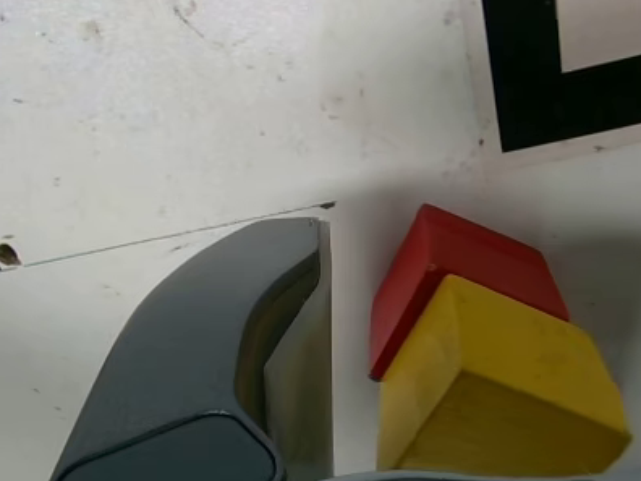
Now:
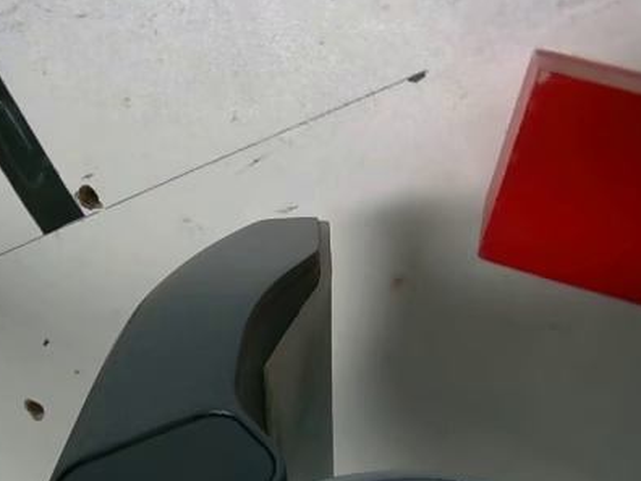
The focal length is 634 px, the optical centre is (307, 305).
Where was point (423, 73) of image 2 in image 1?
[332, 203]
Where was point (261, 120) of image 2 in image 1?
[187, 217]
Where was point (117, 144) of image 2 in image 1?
[43, 215]
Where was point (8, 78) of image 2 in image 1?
out of view
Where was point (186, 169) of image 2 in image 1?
[111, 245]
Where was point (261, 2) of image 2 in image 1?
[198, 124]
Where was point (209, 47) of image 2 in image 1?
[145, 151]
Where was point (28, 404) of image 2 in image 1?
out of view
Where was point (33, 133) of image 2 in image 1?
out of view
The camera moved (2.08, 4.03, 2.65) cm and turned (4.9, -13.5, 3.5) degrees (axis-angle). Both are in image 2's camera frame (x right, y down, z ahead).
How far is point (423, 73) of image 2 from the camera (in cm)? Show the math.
Match in image 1: (332, 203)
Lens distortion: small
Without the rotation = (332, 203) rotated by (-4.9, 13.5, -3.5) degrees = (480, 249)
Shift in y = 249 − 73 = 176 px
Pixels from centre = 249 − 305 = -56 px
Depth = (focal length × move down − pixels from centre × move ahead) ÷ shift = (634 × 4.03 − (-56) × 2.65) ÷ 176 = (2555.02 − (-148.4)) ÷ 176 = 2703.42 ÷ 176 = 15.4 cm
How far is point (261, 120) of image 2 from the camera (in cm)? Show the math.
Match in image 1: (187, 217)
Lens distortion: small
Without the rotation = (187, 217) rotated by (-4.9, 13.5, -3.5) degrees = (335, 276)
Shift in y = 276 − 120 = 156 px
Pixels from centre = 276 − 305 = -29 px
Depth = (focal length × move down − pixels from centre × move ahead) ÷ shift = (634 × 4.03 − (-29) × 2.65) ÷ 156 = (2555.02 − (-76.85)) ÷ 156 = 2631.87 ÷ 156 = 16.9 cm
